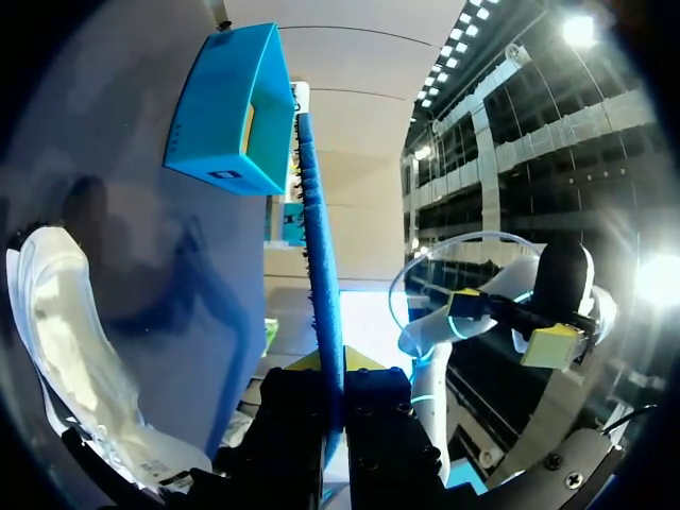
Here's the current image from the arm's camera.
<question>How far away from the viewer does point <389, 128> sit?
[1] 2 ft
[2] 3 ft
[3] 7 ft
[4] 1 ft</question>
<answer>3</answer>
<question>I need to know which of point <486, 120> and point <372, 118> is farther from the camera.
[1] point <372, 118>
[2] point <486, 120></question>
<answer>2</answer>
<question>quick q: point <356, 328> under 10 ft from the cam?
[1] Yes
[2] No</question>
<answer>1</answer>
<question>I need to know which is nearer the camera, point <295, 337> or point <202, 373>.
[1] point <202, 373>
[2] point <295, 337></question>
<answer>1</answer>
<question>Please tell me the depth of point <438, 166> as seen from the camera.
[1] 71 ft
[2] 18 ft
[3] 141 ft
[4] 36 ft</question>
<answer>2</answer>
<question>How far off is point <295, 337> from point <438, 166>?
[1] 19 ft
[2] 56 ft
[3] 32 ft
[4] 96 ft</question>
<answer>1</answer>
